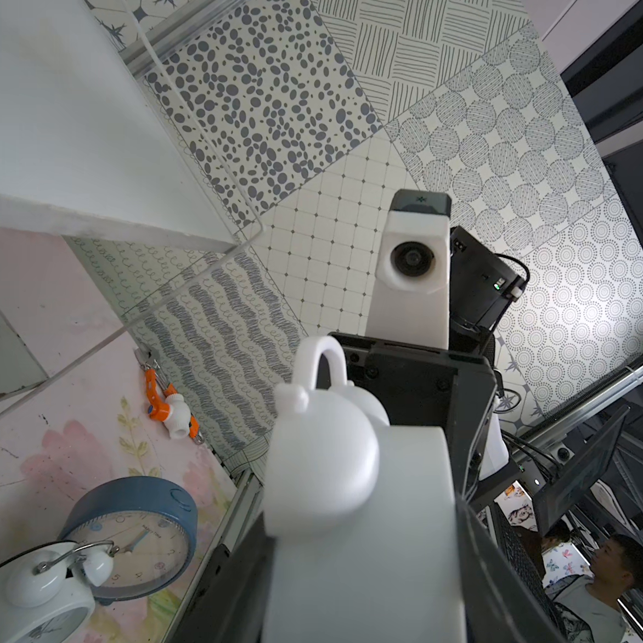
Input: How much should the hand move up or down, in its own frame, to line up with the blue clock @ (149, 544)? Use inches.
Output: Move the gripper 10.8 in down.
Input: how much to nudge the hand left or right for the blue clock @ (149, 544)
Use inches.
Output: Best guess: 8.6 in left.
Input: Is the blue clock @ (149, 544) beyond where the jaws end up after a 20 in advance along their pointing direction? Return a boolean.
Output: False
